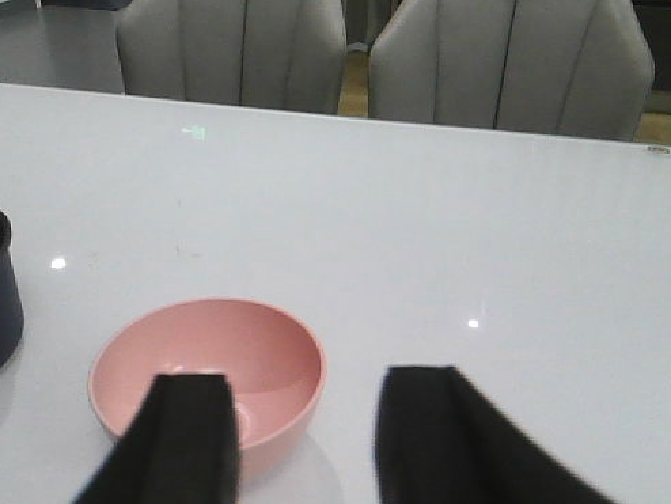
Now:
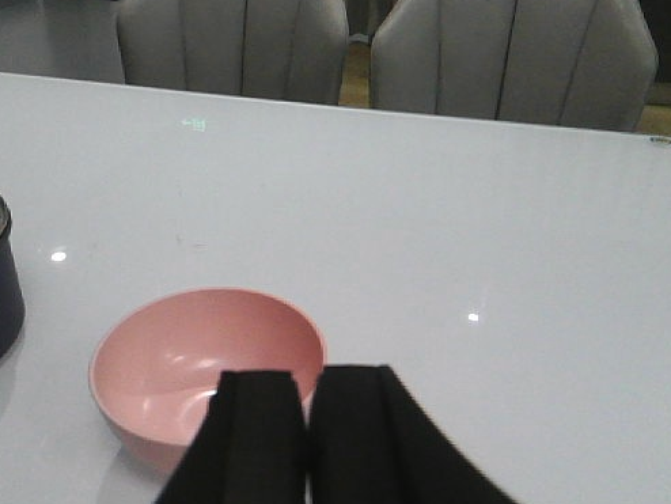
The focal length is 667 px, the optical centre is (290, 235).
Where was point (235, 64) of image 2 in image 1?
[234, 74]
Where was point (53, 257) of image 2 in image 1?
[53, 265]
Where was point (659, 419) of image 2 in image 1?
[658, 427]
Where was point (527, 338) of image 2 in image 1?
[526, 347]
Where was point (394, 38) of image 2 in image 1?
[393, 48]
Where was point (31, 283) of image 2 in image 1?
[31, 292]
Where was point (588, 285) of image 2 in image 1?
[587, 294]
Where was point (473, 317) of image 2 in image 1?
[473, 323]
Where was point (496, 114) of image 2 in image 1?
[494, 124]
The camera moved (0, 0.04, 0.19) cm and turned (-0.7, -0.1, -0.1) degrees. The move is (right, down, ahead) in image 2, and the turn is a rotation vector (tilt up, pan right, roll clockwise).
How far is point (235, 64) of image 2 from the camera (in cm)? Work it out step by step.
Match in image 1: (234, 74)
Lens distortion: small
With the camera's turn undone = (234, 74) rotated by (0.7, 0.1, 0.1) degrees = (235, 65)
Parallax in y = 65 − 64 = 1 px, too small to triangulate
Depth ≈ 143.7 cm
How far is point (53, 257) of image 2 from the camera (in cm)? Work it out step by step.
Match in image 1: (53, 265)
Lens distortion: small
With the camera's turn undone = (53, 265) rotated by (0.7, 0.1, 0.1) degrees = (54, 256)
Parallax in x = 54 − 53 = 1 px, too small to triangulate
Depth ≈ 58.1 cm
